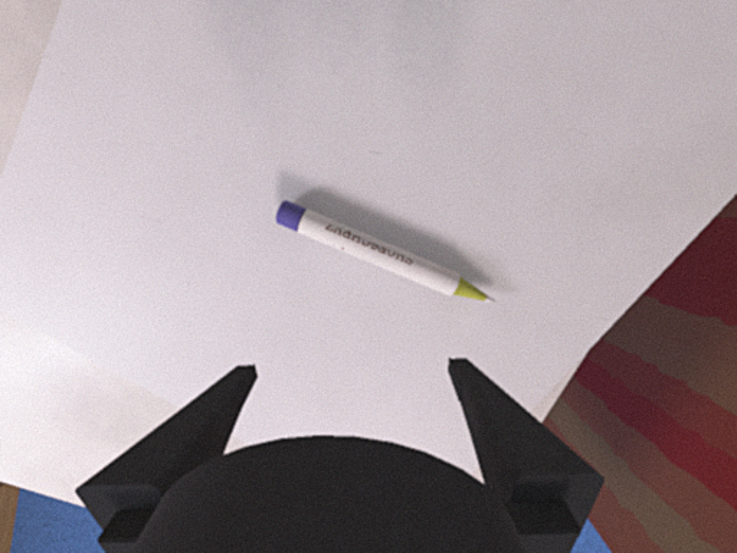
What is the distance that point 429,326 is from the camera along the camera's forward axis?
0.650 feet

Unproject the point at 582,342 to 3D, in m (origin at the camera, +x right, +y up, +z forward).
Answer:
(0.151, -0.046, 0.200)

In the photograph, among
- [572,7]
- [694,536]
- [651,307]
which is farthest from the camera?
[651,307]

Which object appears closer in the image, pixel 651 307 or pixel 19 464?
pixel 19 464

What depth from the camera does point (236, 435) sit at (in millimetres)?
221

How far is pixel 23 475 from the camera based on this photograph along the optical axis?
233mm

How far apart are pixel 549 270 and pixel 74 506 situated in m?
1.735

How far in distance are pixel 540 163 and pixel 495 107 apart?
0.143 feet

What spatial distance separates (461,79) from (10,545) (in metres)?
2.080

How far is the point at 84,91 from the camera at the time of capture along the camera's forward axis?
0.166 metres

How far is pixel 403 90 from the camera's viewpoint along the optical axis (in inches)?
6.48

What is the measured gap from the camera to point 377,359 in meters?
0.205

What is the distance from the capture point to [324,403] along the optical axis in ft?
0.701

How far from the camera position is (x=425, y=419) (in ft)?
0.708

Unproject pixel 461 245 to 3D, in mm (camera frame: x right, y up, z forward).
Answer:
(61, 20, 185)

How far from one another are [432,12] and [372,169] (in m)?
0.088
